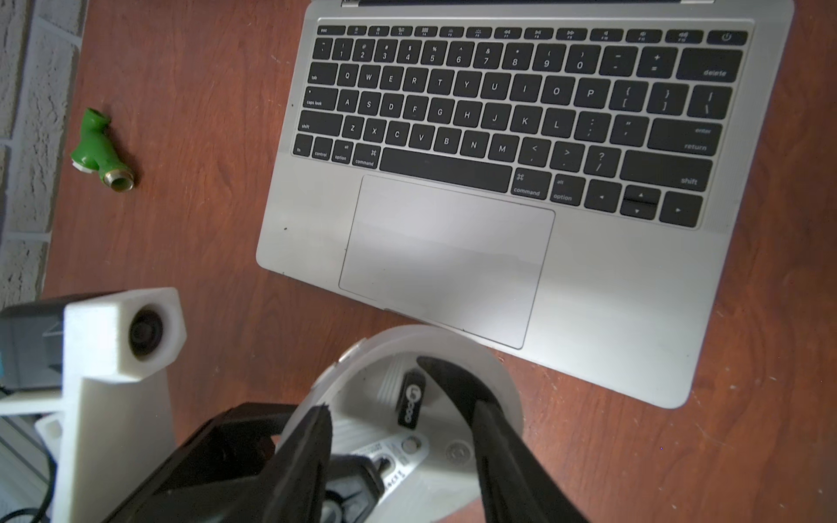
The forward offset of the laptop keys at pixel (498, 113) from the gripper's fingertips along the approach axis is 15.4 centimeters.
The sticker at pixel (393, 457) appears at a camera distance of 10.2 centimeters.
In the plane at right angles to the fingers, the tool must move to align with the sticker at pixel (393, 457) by 0.4 centimeters left and 1.6 centimeters down.
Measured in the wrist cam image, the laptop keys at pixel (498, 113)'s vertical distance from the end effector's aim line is 8.0 centimeters up.
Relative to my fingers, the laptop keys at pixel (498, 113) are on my right.
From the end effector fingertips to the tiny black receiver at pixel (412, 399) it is 0.7 centimeters.
